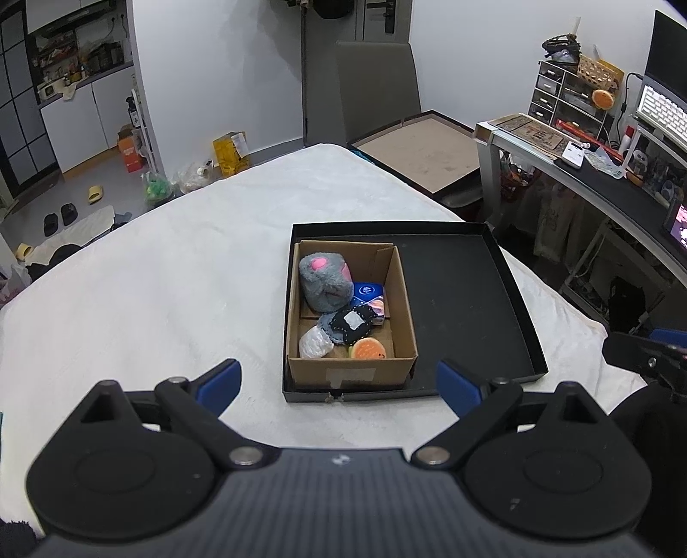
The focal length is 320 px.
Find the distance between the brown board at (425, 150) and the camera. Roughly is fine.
The brown board at (425, 150) has a depth from the camera of 92 centimetres.
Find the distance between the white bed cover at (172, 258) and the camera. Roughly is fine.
The white bed cover at (172, 258) has a depth from the camera of 61 centimetres.
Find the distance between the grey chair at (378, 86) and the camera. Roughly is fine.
The grey chair at (378, 86) has a depth from the camera of 96 centimetres.
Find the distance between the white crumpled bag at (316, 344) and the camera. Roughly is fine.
The white crumpled bag at (316, 344) has a depth from the camera of 42 centimetres.
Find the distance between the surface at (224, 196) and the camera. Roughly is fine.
The surface at (224, 196) has a depth from the camera of 76 centimetres.
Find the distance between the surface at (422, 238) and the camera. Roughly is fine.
The surface at (422, 238) has a depth from the camera of 64 centimetres.
